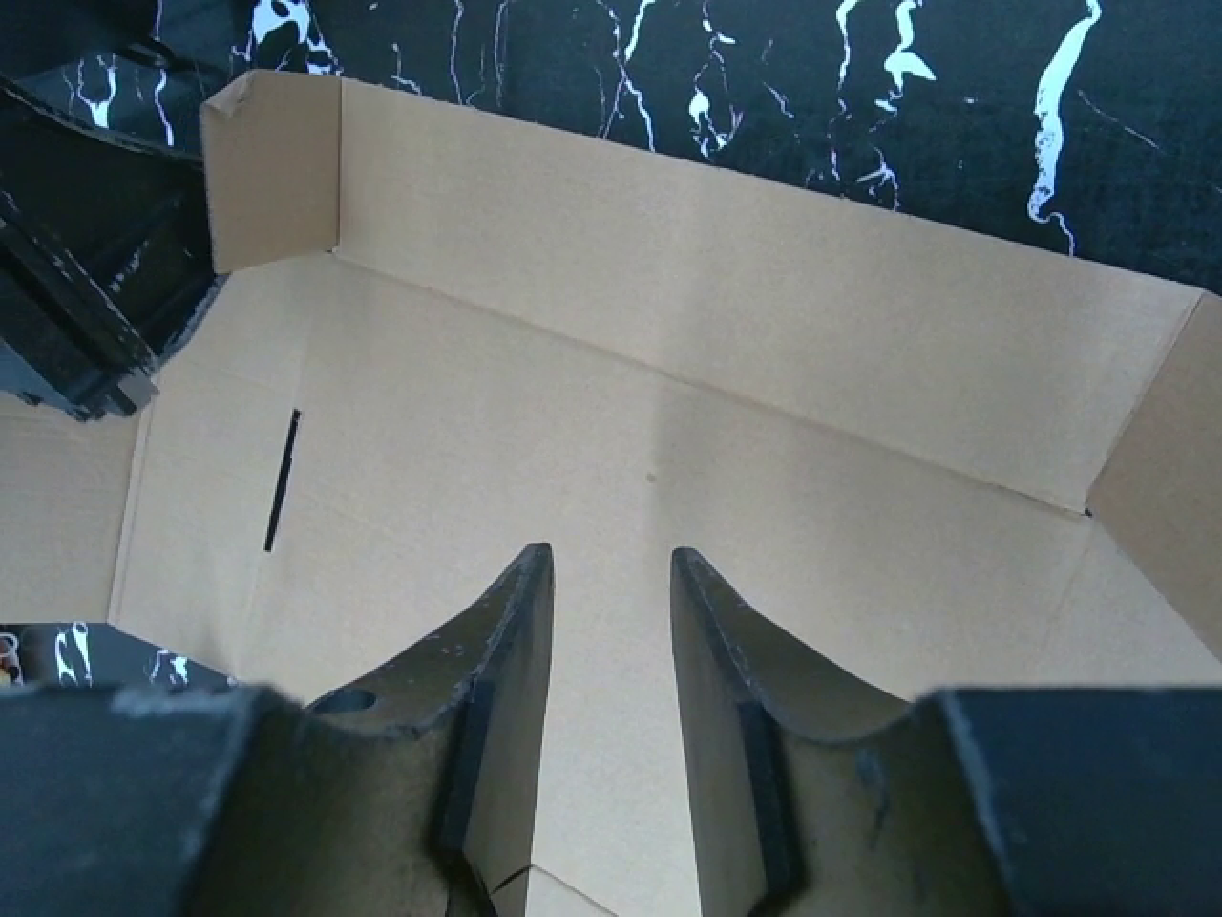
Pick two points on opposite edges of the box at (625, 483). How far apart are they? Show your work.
Actual span ≈ 23.8 cm
Endpoints: (534, 861), (703, 167)
Span in pixels = √((703 − 534)² + (861 − 167)²) = 714 px
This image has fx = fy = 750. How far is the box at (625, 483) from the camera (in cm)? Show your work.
Depth = focal length × actual span / span in pixels = 750 × 23.8 / 714 = 25.0 cm
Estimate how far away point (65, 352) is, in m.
0.17
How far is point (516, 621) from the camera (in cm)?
10.2
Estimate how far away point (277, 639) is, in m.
0.30
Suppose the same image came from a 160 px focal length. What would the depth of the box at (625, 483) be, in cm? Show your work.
Depth = focal length × actual span / span in pixels = 160 × 23.8 / 714 = 5.3 cm
